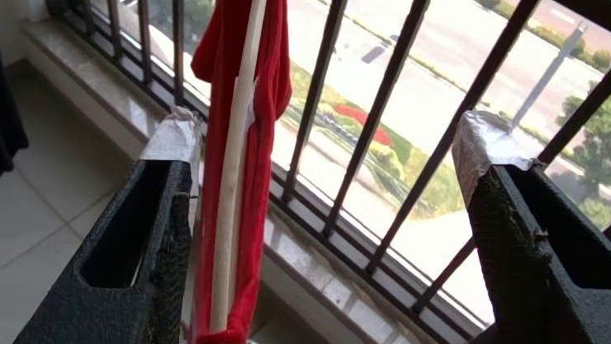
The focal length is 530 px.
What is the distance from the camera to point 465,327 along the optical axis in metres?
1.19

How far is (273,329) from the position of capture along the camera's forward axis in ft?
4.62

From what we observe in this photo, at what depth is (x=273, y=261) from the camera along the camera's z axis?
1316mm

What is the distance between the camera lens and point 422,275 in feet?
4.09

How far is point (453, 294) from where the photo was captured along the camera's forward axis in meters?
1.19

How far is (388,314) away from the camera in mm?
1252

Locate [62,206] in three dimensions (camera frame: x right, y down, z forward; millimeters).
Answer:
(-701, 97, 1475)

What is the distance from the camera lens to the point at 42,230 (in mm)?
1432

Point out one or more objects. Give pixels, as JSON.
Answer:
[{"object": "hanger rod", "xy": [243, 94]}]

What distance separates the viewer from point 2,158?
85.3 centimetres
